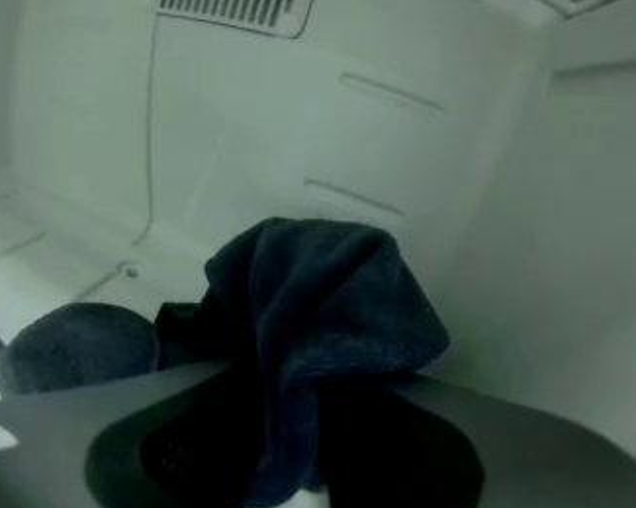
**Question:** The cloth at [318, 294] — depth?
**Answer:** Estimated at 93 millimeters.

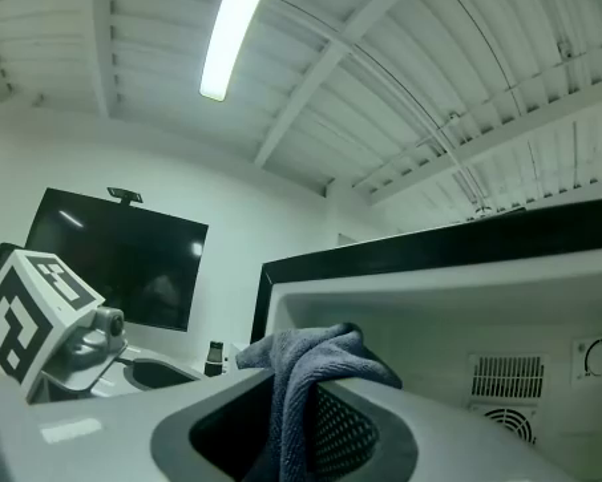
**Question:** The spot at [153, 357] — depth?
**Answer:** Estimated at 137 millimeters.

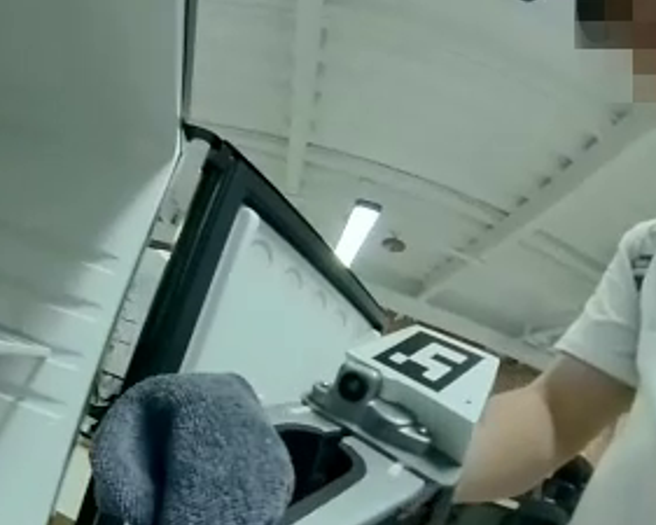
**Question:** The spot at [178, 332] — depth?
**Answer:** Estimated at 252 millimeters.

